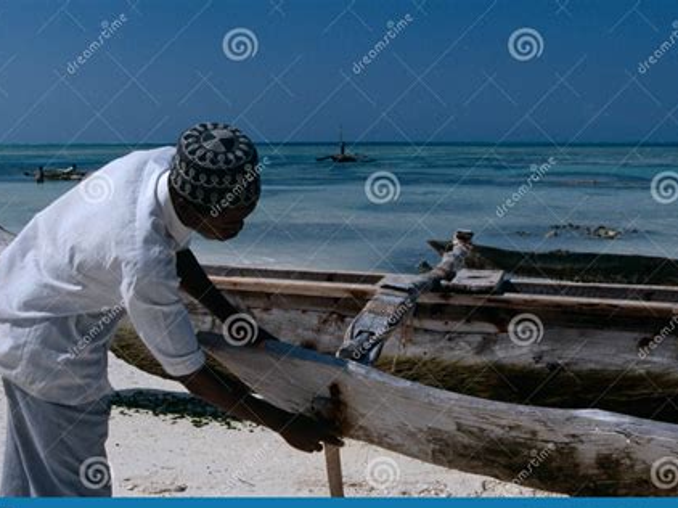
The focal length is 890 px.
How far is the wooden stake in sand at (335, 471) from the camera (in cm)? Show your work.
Opposite edges: (330, 444), (337, 497)
True span: about 20.3 cm
Span in the image = sqrt((337 - 330)^2 + (497 - 444)^2) = 53 px
Distance from the camera = focal length * true span / span in the image = 890 * 20.3 / 53 = 340.9 cm
